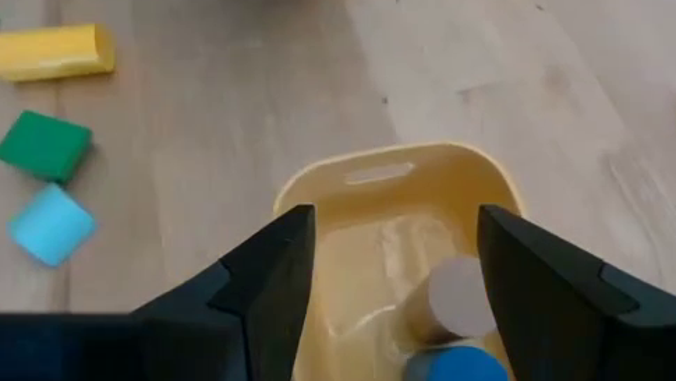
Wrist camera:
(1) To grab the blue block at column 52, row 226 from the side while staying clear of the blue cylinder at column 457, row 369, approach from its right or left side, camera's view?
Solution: left
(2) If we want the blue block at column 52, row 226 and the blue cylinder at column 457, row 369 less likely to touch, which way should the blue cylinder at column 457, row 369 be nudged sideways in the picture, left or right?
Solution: right
